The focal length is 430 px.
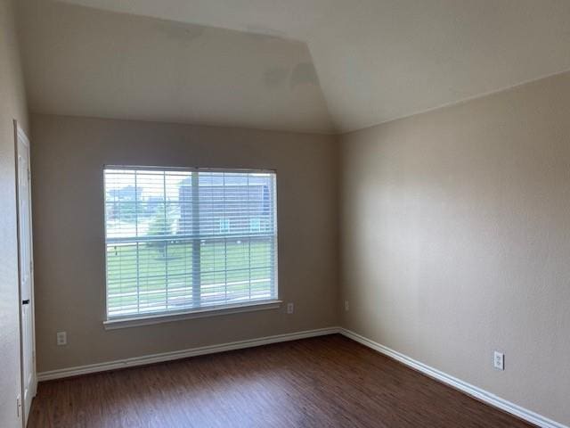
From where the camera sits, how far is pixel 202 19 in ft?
10.5

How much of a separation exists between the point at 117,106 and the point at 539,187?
3424mm

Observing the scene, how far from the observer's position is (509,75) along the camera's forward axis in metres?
2.92

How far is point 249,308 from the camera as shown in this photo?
453 centimetres

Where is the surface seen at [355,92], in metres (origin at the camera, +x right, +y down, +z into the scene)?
(0.67, -1.15, 4.04)

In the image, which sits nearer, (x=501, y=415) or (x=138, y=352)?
(x=501, y=415)

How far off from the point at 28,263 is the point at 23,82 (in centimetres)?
140

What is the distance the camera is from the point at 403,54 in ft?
10.7

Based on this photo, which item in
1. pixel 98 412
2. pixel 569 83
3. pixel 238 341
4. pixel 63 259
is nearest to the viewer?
pixel 569 83

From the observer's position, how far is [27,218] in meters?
3.28

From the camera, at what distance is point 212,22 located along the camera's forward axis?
3260mm

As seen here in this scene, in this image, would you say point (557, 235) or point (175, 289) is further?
point (175, 289)

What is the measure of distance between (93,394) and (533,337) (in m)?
3.33

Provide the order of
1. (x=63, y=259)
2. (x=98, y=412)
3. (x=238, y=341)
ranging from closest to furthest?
(x=98, y=412) < (x=63, y=259) < (x=238, y=341)

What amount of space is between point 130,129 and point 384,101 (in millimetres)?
2370

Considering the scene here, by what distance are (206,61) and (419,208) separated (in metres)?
2.27

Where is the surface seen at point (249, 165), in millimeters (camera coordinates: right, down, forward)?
(-373, -514, 4504)

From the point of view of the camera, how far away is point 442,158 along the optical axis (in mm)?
3578

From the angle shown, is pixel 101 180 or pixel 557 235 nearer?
pixel 557 235

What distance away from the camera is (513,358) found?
3.01m

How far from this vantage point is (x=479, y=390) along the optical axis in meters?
3.25

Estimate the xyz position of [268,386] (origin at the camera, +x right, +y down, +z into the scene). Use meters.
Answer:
(-0.14, 1.44, 3.55)

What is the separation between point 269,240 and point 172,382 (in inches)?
68.6
